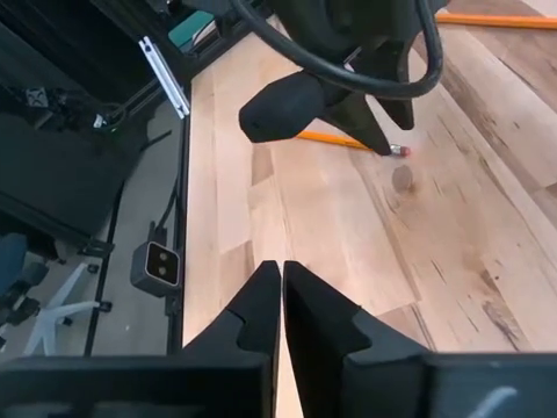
How far is the spot at (41, 233) from the spot at (144, 282) in m? Answer: The spot at (144, 282) lies at a distance from the spot at (41, 233) of about 2.51 meters.
Give me the range from the camera to the spot at (157, 163). (Unit: m) Answer: From the viewpoint of this photo, the spot at (157, 163) is 2.66 meters away.
Compared with the spot at (41, 233), is the spot at (489, 89) closer to the camera? Answer: Yes.
Work out how far the spot at (311, 238) is from the camera's viewpoint. (Unit: m) Answer: Judging by eye, the spot at (311, 238) is 0.34 meters from the camera.
